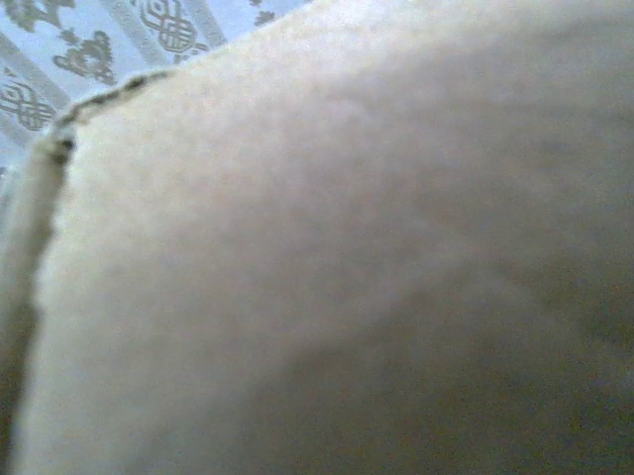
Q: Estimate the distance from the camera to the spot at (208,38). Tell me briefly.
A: It's about 0.324 m away.
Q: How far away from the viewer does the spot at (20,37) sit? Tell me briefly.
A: Its depth is about 0.287 m.
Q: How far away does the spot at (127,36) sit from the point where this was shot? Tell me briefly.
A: Looks like 0.306 m.
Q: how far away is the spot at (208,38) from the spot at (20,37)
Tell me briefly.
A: Best guess: 0.137 m.
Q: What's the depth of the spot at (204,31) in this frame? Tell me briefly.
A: The depth is 0.319 m.
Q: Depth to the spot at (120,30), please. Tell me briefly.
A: Maybe 0.301 m.
